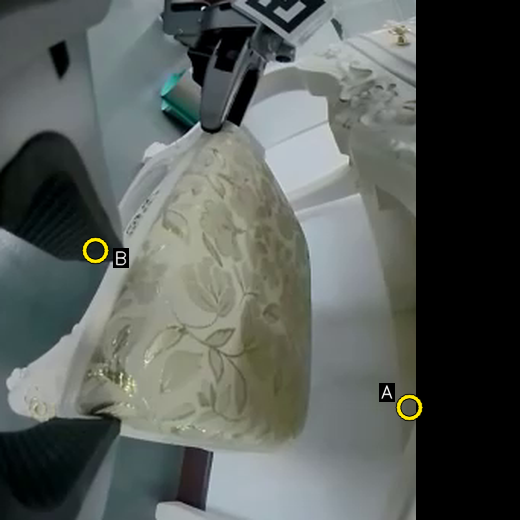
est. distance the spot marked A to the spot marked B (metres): 0.476
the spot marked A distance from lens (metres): 0.247
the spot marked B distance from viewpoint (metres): 0.071
